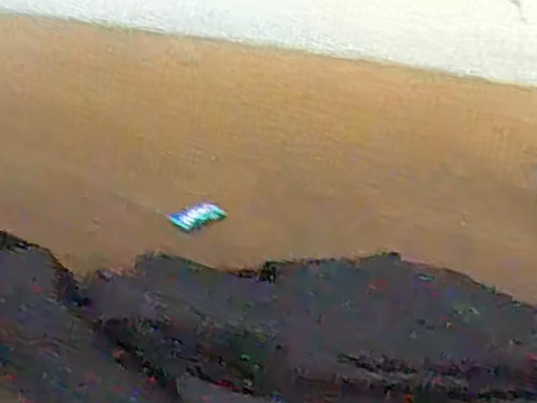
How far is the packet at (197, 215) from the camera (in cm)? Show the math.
Opposite edges: (174, 226), (221, 207)
Actual span ≈ 4.1 cm
Apparent span = √((221 - 174)² + (226 - 207)²) = 51 px
Focal length ≈ 770 px
Distance from the camera = focal length · actual span / apparent span = 770 · 4.1 / 51 = 61.9 cm
